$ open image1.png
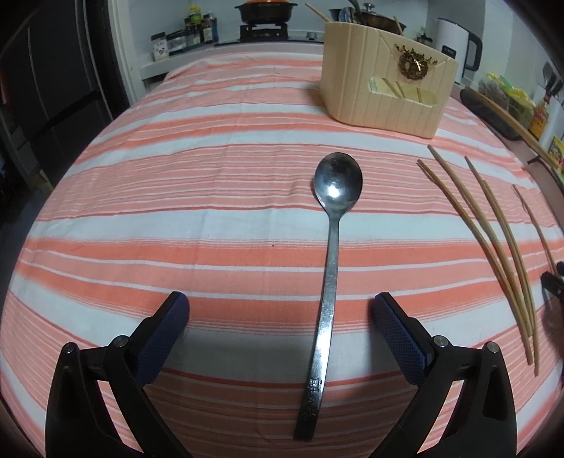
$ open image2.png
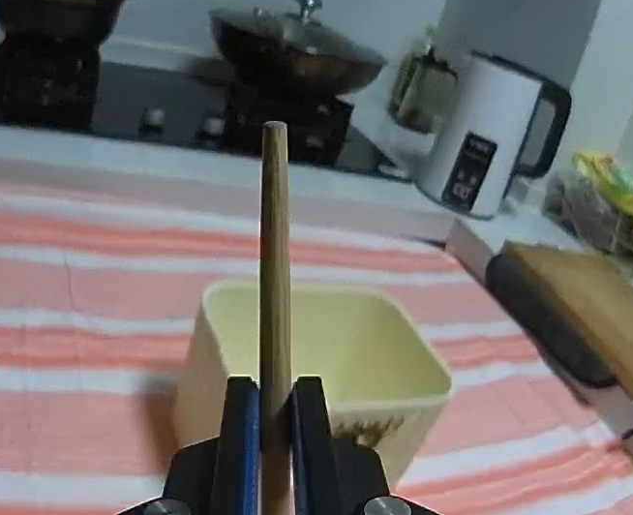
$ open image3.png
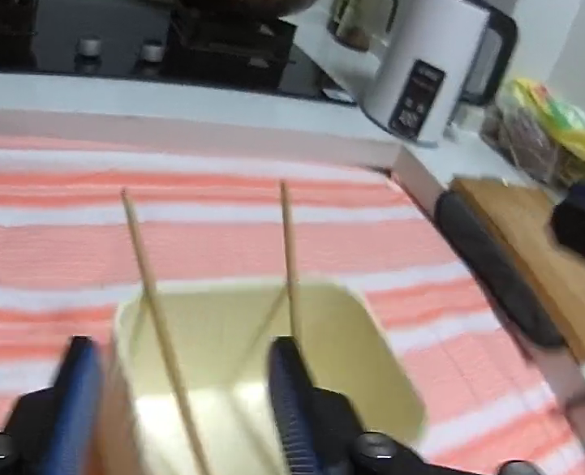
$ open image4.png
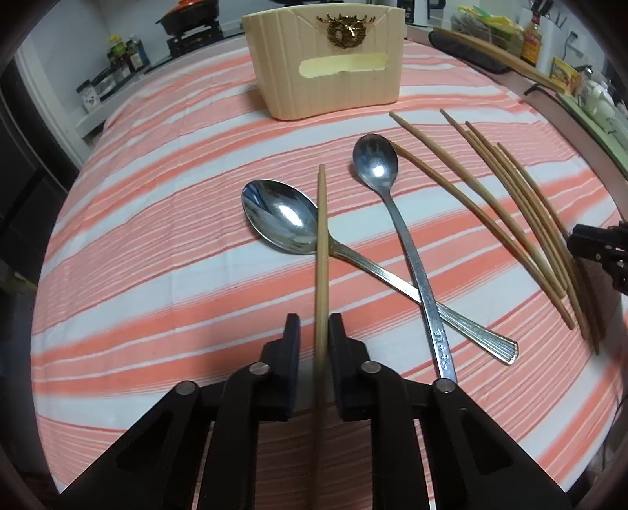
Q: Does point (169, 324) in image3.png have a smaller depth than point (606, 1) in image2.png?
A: Yep
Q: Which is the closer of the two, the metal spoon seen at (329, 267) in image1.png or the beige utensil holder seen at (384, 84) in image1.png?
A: metal spoon
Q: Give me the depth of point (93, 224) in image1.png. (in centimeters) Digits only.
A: 14.0
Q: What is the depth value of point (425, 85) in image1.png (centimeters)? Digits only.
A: 16.2
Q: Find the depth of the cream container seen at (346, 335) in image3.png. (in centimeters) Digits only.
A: 32.2
